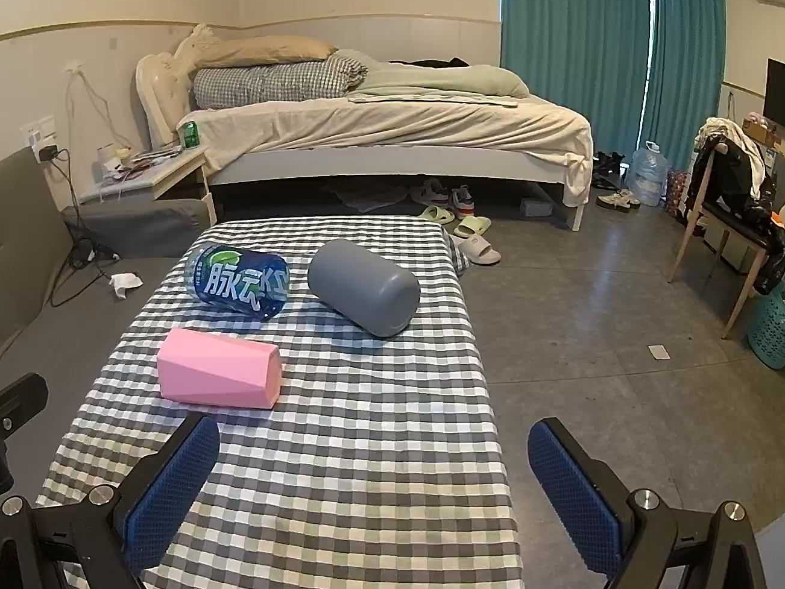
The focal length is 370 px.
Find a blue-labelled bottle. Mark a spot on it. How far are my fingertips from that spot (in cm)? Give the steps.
Where the fingertips would meet: pixel (379, 412), depth ≈ 12.9 cm
Blue-labelled bottle: pixel (226, 276), depth ≈ 36.6 cm
Ahead = object depth − fingertip depth = 36.6 − 12.9 = 23.7 cm
Right of the fingertips ≈ -15.7 cm
Down from the fingertips ≈ -7.1 cm
Distance = √(ahead² + right² + down²) = √(23.7² + (-15.7)² + (-7.1)²) = 29.3 cm
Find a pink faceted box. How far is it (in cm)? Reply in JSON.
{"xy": [206, 368], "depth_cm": 26.7}
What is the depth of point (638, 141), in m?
2.752
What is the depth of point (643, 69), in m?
2.294
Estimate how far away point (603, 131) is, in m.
2.751
